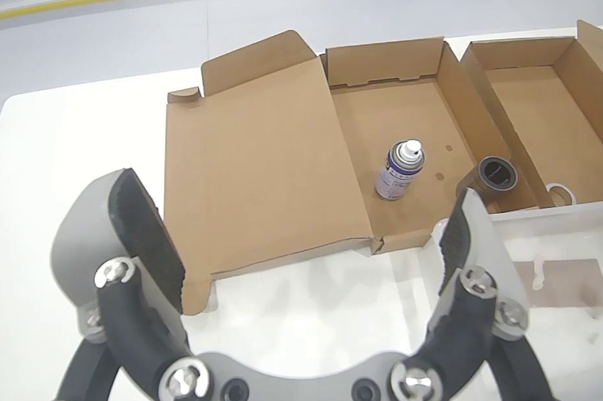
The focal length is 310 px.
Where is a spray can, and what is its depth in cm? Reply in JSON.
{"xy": [398, 171], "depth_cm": 38.3}
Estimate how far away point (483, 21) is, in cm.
183.8
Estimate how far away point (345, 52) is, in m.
0.51
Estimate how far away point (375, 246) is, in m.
0.38
